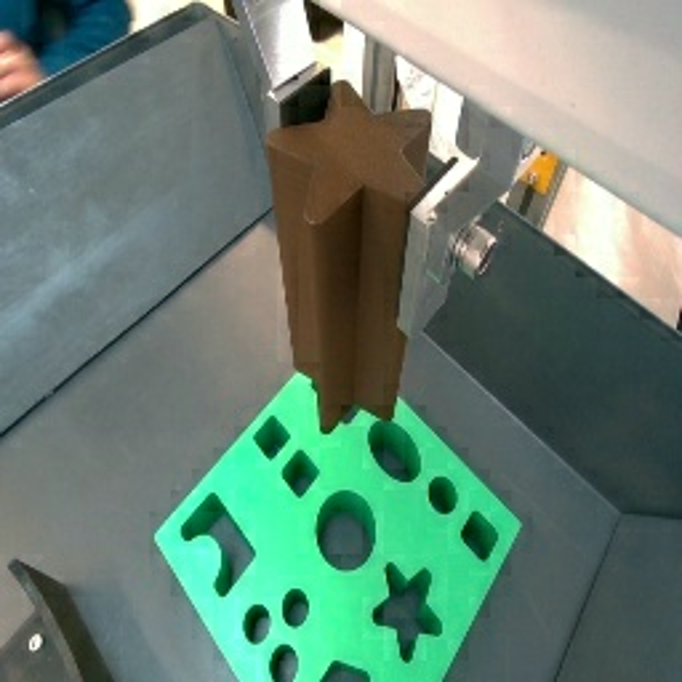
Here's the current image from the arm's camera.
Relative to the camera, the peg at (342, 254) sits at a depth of 12.4 centimeters.
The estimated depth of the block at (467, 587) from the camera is 34.2 centimeters.
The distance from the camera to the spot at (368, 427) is 40.4 centimeters.
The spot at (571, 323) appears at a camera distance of 37.6 centimeters.
